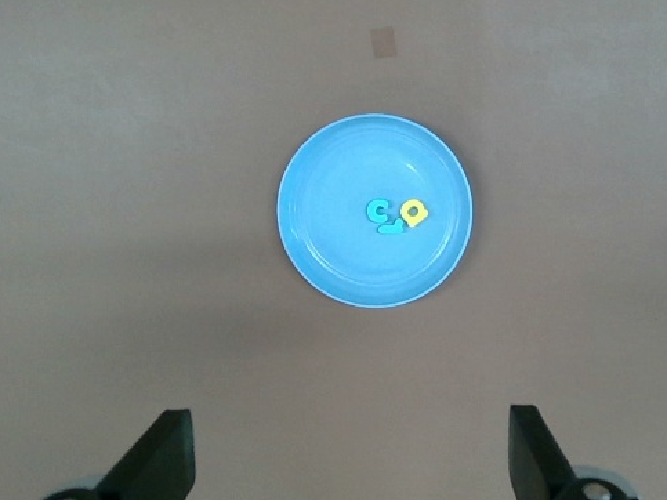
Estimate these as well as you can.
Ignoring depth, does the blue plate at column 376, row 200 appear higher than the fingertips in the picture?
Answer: Yes.
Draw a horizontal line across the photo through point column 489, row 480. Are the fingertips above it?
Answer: Yes.
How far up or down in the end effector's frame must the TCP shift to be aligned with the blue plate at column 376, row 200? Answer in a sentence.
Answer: Move the gripper 45 mm up.
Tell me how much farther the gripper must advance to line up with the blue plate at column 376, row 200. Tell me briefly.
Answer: The blue plate: 393 mm.
